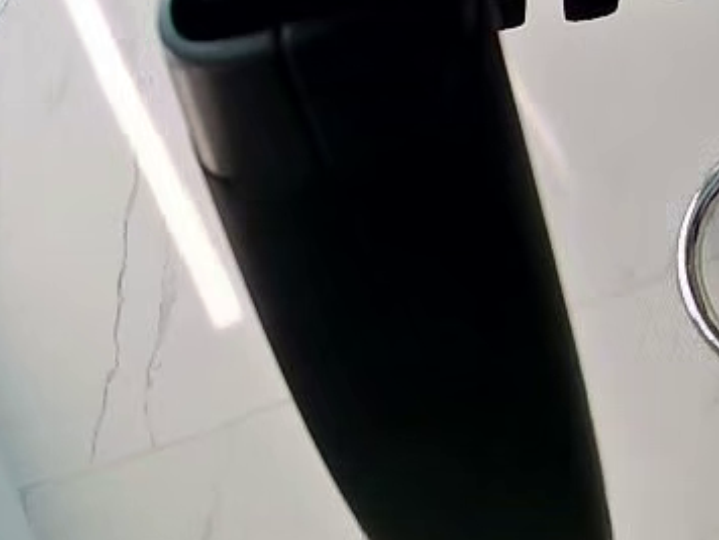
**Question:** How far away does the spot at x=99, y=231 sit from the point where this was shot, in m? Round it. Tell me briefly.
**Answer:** In camera coordinates, the spot at x=99, y=231 has a depth of 0.62 m.

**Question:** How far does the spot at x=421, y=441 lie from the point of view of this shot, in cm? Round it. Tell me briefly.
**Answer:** The camera sees the spot at x=421, y=441 at a depth of 6 cm.

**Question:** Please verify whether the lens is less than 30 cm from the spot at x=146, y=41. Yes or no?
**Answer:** no

